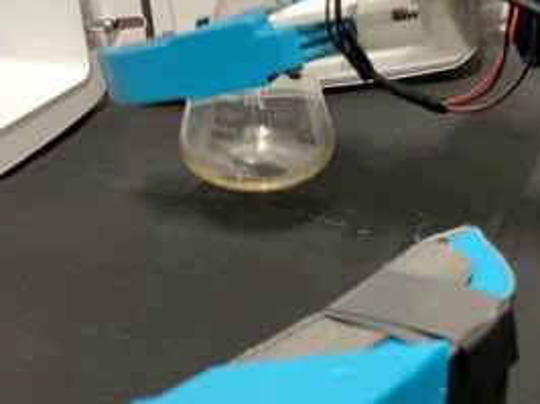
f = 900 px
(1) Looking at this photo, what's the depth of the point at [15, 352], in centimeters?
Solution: approx. 39.7 centimeters
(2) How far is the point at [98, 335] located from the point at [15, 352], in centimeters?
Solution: approx. 3.4 centimeters
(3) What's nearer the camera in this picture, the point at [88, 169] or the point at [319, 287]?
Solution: the point at [319, 287]
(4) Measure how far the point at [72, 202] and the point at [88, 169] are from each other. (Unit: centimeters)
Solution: approx. 4.2 centimeters
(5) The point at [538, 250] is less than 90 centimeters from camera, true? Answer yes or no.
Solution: yes
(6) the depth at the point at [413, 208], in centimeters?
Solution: approx. 47.8 centimeters
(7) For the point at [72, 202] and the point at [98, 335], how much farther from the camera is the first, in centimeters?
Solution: approx. 11.8 centimeters
